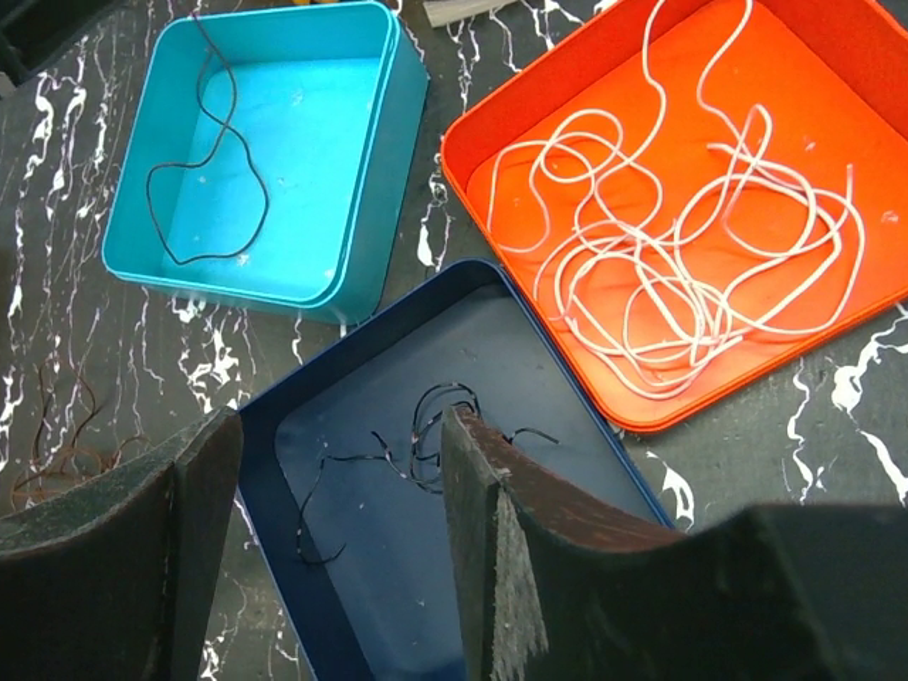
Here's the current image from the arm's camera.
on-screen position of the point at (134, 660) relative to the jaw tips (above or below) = below
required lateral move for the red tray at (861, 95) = right
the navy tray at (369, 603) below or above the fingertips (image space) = below
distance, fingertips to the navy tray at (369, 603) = 242 mm
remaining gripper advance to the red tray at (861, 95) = 195 mm
